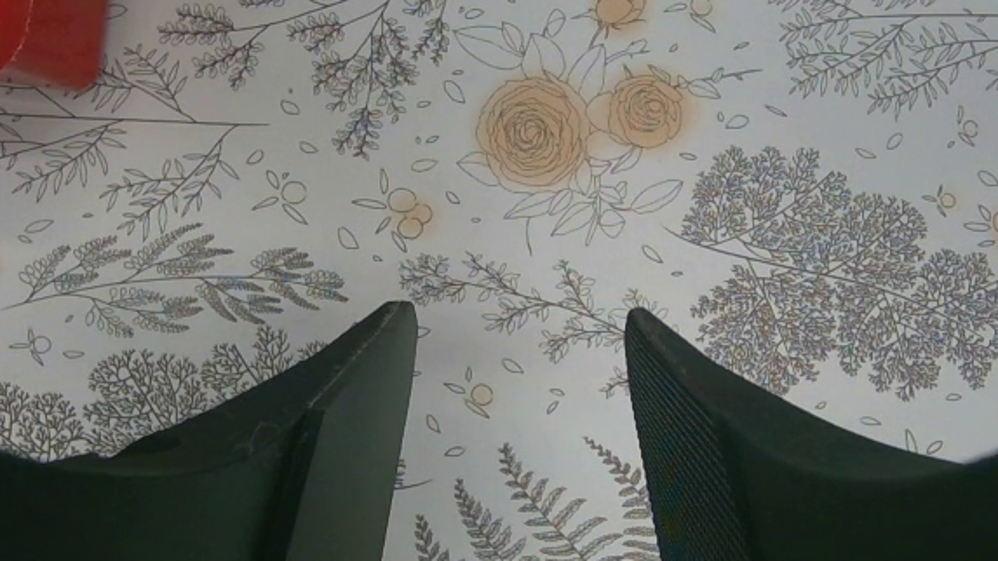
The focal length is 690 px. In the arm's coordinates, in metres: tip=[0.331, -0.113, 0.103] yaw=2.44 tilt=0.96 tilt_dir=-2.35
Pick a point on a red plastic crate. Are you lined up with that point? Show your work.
Red plastic crate: pixel (53, 46)
Going straight down, the gripper lands at: (492, 311)
Offset right in the image ≈ -0.130 m
Offset up in the image ≈ 0.078 m
Image right, in the arm's axes = (cos(yaw), sin(yaw)) = (cos(2.44), sin(2.44)) = (-0.764, 0.645)
Image up, in the arm's axes = (-sin(yaw), cos(yaw)) = (-0.645, -0.764)
Move = offset right × image right + offset up × image up = -0.130 × (-0.764, 0.645) + 0.078 × (-0.645, -0.764) = (0.049, -0.143) m
Goal = tip + move = (0.331, -0.113) + (0.049, -0.143) = (0.380, -0.256) m
Length of the move = √(0.049² + (-0.143)²) = 0.151 m
Lined up (within 0.02 m)? 0.151 ≥ 0.02, so no
